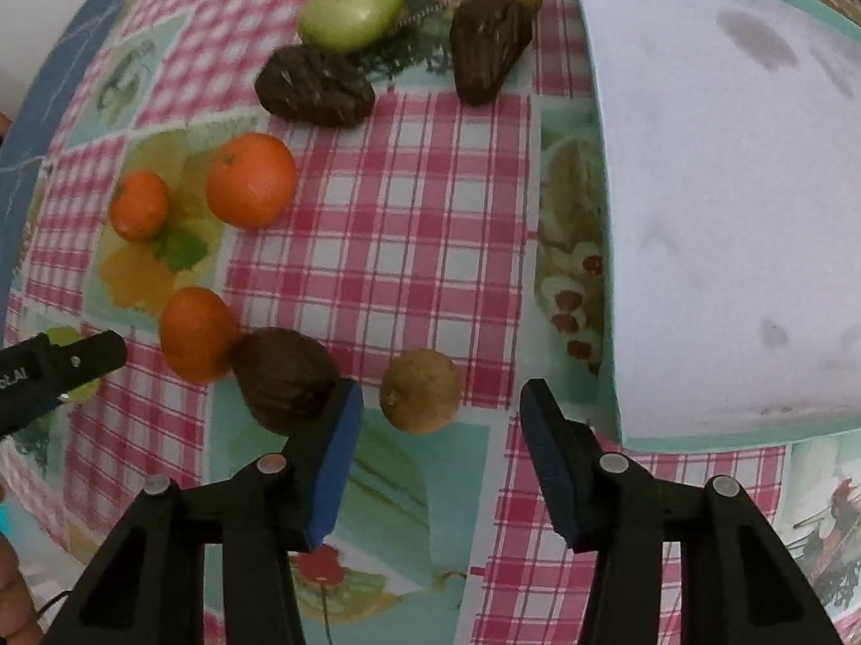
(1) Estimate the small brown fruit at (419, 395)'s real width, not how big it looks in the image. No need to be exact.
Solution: 24 millimeters.
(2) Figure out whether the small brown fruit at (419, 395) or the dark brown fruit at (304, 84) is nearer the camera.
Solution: The small brown fruit.
